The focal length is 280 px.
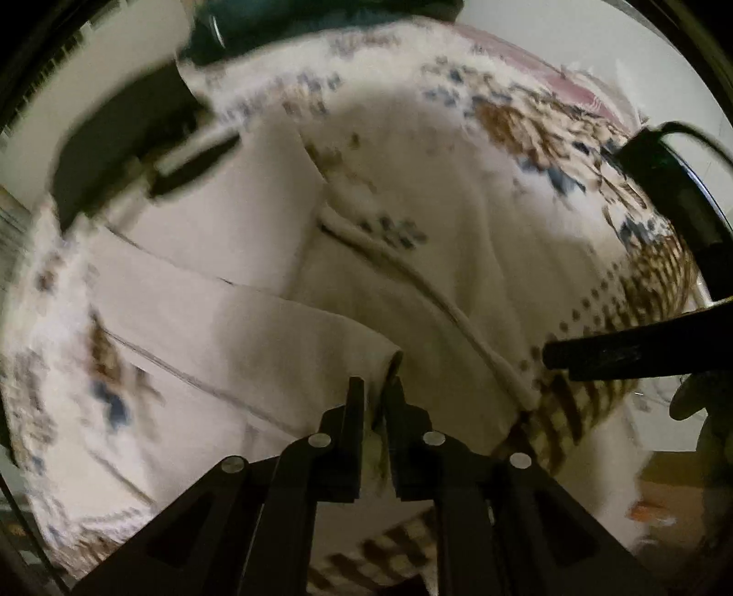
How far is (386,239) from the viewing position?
21.7 cm

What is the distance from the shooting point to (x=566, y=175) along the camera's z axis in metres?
0.245

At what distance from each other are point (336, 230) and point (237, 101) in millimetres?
363

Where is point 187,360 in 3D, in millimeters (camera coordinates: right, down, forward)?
(-139, 38, 181)

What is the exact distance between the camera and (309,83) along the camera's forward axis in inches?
13.03

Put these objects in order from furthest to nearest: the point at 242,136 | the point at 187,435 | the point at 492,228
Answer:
the point at 242,136
the point at 492,228
the point at 187,435

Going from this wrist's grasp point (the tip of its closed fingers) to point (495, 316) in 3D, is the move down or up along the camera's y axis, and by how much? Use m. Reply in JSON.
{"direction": "up", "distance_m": 0.031}

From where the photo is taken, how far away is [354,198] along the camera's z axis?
233 mm

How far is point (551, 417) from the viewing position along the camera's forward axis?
175mm

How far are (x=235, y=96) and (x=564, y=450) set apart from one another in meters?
0.645

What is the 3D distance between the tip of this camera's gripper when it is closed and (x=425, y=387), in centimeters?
6.8

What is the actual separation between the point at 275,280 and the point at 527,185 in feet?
0.846

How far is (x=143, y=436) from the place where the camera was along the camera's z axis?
0.541ft

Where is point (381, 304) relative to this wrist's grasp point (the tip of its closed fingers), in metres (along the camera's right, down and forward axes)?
(0.009, -0.040, 0.072)

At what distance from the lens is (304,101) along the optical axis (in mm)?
309

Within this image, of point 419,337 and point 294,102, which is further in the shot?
point 294,102

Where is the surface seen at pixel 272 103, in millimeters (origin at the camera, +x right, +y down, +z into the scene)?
(-143, -308, 317)

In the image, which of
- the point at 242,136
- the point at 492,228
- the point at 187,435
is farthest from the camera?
the point at 242,136

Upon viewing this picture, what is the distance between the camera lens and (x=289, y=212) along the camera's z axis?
223mm

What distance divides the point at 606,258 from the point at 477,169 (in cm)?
16.4

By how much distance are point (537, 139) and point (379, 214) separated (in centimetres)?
25.4

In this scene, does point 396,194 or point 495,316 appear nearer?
point 495,316

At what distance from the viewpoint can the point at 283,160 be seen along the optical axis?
24.8 cm

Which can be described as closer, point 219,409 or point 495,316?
point 219,409

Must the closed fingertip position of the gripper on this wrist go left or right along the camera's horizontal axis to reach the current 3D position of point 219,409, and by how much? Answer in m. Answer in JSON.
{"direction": "left", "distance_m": 0.106}

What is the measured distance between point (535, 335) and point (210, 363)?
24.6 cm

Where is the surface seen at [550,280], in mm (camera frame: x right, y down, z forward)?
(155, -26, 205)
